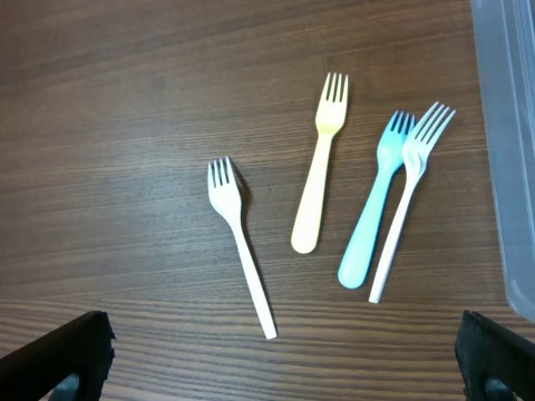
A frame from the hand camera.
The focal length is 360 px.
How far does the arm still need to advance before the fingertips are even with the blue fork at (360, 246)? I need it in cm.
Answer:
18.5 cm
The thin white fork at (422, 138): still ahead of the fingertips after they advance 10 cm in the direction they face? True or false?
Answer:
True
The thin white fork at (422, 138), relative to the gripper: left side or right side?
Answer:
Right
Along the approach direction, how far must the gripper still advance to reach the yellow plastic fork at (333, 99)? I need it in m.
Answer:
0.262 m
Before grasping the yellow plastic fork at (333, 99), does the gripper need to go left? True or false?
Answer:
False
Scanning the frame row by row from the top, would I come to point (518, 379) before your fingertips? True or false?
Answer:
False
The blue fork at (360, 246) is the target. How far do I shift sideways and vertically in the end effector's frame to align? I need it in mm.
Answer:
Right: 63 mm; down: 96 mm
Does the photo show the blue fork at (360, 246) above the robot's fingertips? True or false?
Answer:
True
